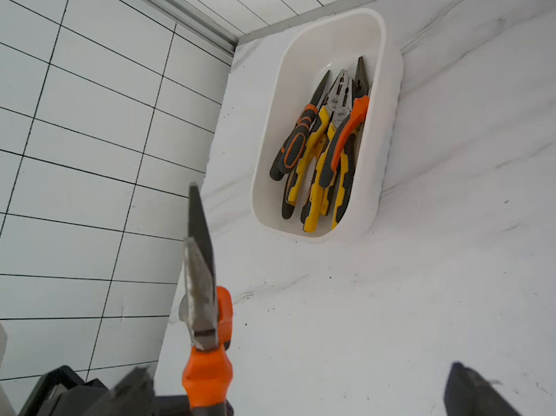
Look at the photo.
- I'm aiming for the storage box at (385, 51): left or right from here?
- right
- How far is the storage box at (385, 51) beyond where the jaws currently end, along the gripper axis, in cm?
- approx. 31.5 centimetres
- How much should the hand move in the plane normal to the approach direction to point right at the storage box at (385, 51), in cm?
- right 8.2 centimetres; up 4.3 centimetres
